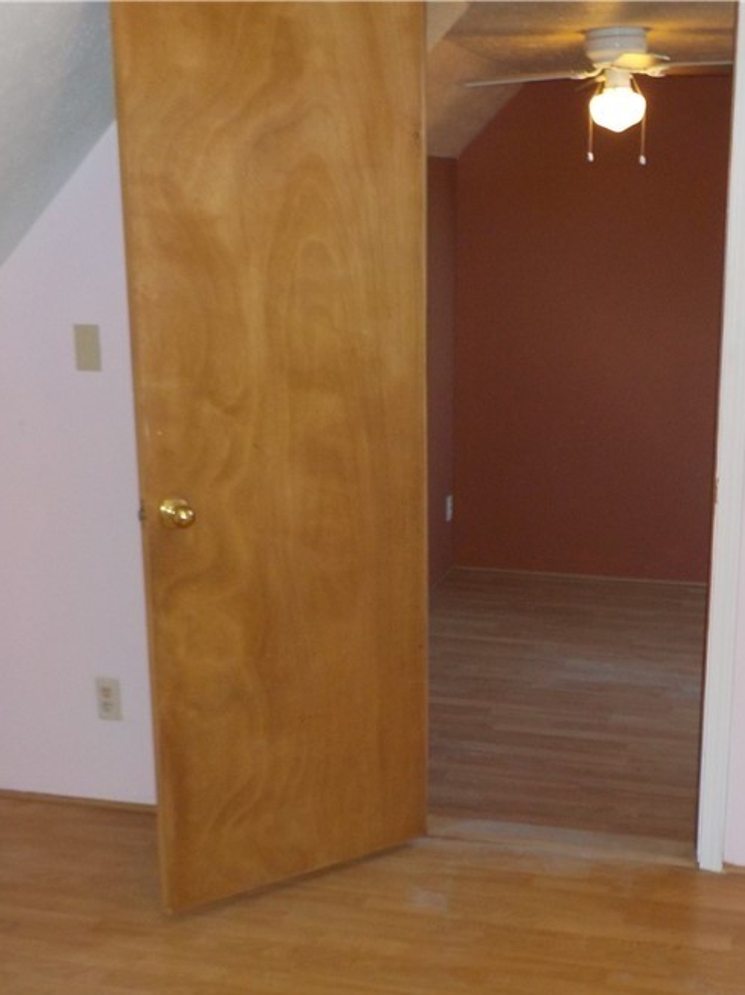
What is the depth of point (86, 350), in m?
3.343
